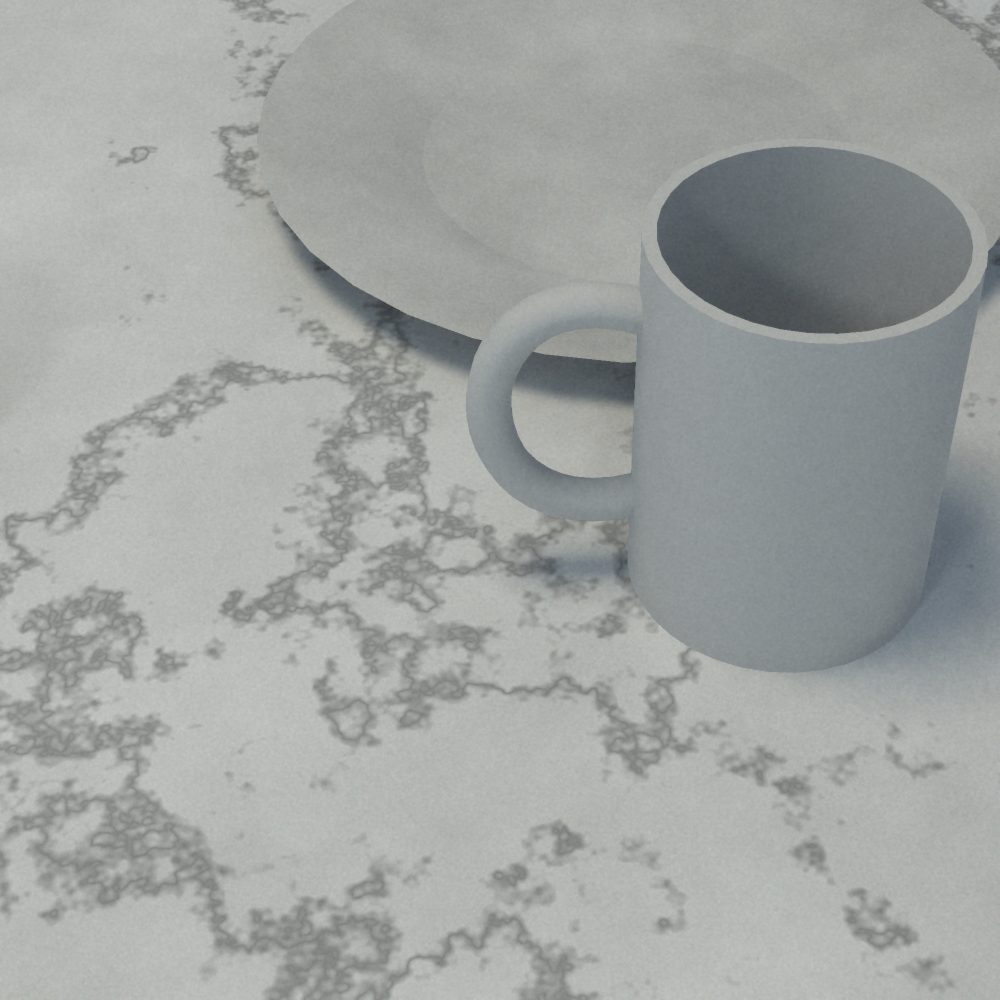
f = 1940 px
Judge whether the mug at (762, 421) lies more than 20 cm away from the camera. Yes or no? -> Yes.
depth from camera for point (842, 327)
Round it. -> 44 cm.
Guess how far the plate at (582, 129) is from the lens. Round it. -> 58 cm.
Could you work out the distance between the mug at (762, 421) and the plate at (582, 129)? Round it. -> 22 cm.
How much is the distance from point (554, 5) to point (395, 237)? Round it. -> 13 cm.
does the camera sit more than 120 cm from point (554, 5)
Yes or no? -> No.
If I'm looking through this camera, how far away is point (659, 170)? Round it. -> 57 cm.
